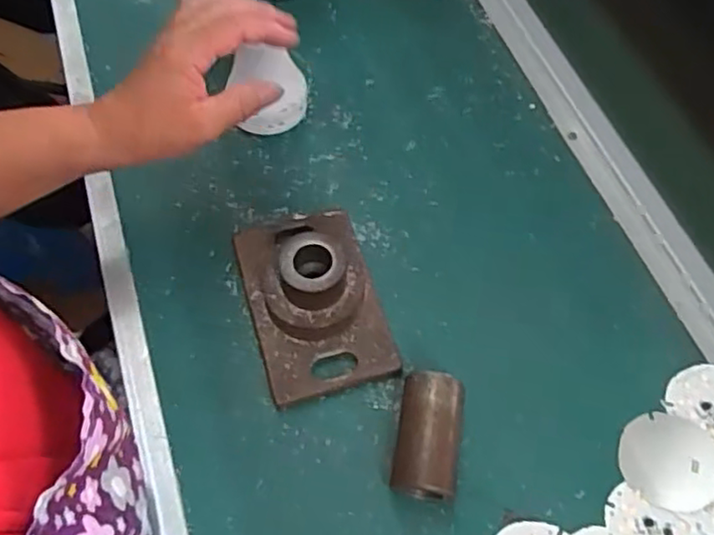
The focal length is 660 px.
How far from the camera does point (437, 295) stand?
1.574ft

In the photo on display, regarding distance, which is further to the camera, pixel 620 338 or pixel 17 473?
pixel 620 338

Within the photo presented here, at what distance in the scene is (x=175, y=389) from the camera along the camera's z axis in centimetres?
44.2

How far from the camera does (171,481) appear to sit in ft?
1.331

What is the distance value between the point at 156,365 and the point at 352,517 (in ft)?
0.547

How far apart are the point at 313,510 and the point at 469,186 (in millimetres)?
274

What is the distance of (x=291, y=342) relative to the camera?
0.446 m

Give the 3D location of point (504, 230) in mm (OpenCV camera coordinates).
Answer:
(115, -29, 510)

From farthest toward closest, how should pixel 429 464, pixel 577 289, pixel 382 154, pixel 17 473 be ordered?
1. pixel 382 154
2. pixel 577 289
3. pixel 429 464
4. pixel 17 473

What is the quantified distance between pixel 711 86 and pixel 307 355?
0.611m

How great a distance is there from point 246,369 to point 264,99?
0.181 metres

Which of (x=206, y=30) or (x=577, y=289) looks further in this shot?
(x=577, y=289)

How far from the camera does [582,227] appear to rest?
1.679 ft

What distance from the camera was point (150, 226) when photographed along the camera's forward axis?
1.635 ft

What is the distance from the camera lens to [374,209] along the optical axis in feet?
1.686

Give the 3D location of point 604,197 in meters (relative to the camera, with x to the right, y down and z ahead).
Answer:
(0.199, -0.056, 0.528)

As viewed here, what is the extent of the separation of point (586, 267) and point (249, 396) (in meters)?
0.267

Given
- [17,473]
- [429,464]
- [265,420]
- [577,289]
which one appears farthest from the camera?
[577,289]

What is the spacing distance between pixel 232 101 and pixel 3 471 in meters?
0.246

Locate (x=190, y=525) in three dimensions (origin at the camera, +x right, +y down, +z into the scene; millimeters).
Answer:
(-101, 156, 396)

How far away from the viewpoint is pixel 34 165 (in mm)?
386

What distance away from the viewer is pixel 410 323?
0.467 m

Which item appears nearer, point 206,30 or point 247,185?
point 206,30
